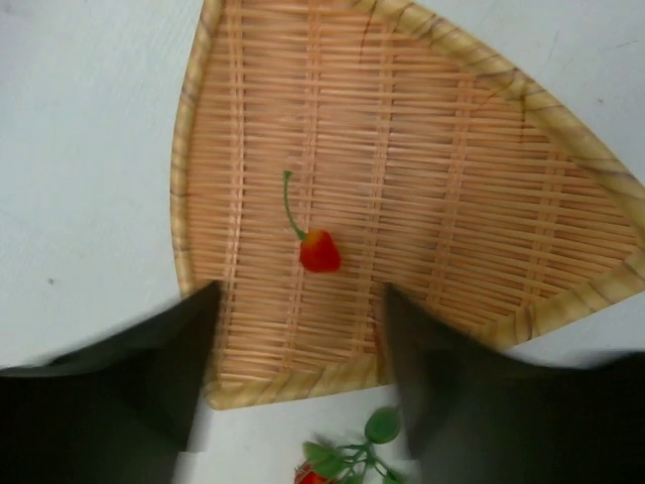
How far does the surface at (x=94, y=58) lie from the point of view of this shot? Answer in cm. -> The surface at (x=94, y=58) sits about 23.0 cm away.
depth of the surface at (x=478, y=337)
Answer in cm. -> The surface at (x=478, y=337) sits about 18.5 cm away.
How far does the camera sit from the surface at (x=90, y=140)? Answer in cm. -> About 24.1 cm.
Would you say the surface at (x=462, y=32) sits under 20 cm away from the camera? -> Yes
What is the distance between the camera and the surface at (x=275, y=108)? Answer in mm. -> Estimated at 208 mm.
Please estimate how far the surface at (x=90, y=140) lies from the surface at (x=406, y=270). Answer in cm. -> approx 20.5 cm
